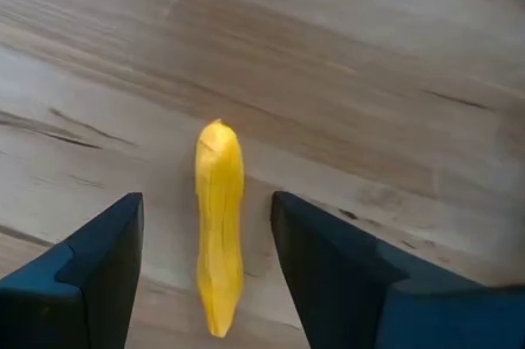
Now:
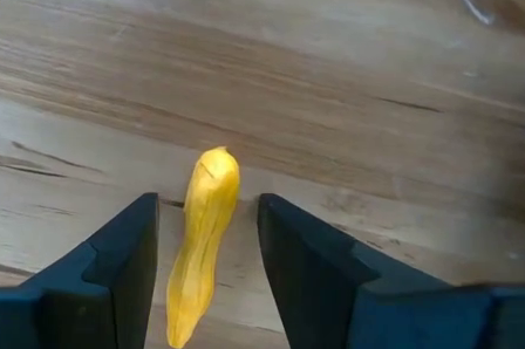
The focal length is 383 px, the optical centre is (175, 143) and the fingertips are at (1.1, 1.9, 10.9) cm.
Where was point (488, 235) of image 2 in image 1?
out of view
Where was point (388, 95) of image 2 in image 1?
[436, 88]
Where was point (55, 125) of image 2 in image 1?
[96, 95]
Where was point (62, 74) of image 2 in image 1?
[109, 43]
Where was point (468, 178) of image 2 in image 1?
[510, 181]
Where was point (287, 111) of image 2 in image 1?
[332, 98]
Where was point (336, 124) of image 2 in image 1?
[380, 115]
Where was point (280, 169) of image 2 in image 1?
[318, 157]
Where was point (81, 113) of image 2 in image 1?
[122, 83]
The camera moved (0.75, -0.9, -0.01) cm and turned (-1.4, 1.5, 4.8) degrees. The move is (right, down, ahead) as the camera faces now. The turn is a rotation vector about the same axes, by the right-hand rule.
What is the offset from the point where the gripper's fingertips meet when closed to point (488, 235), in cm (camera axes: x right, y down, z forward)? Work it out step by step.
Match in image 1: out of view, so can't triangulate
Depth by eye ≈ 10.7 cm
Right of the camera ≈ 8.9 cm
Down from the camera ≈ 2.6 cm
Offset = (right, down, depth) − fingertips = (8.9, 2.6, 10.7) − (1.1, 1.9, 10.9) = (7.8, 0.7, -0.2) cm
Between the fingers? no
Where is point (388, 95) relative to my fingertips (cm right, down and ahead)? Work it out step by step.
Match in image 1: (436, 88)
Lens distortion: small
Without the rotation = (436, 88) rotated by (1.4, -1.5, -4.8) degrees = (417, 58)
Shift in y = 58 − 95 = -37 px
Pixels from centre = 58 − 143 = -85 px
Depth = (focal length × move down − pixels from centre × move ahead) ÷ shift = (383 × (-0.9) − (-85) × (-0.01)) ÷ (-37) = (-344.7 − 0.85) ÷ (-37) = -345.55 ÷ (-37) = 9.3 cm
Right of the camera = (x − centre x) × depth ÷ focal length = (388 − 175) × 9.3 ÷ 383 = 5.2 cm
Down from the camera = (y − centre y) × depth ÷ focal length = (95 − 143) × 9.3 ÷ 383 = -1.2 cm
Offset = (right, down, depth) − fingertips = (5.2, -1.2, 9.3) − (1.1, 1.9, 10.9) = (4.1, -3.1, -1.6) cm
Between the fingers? no
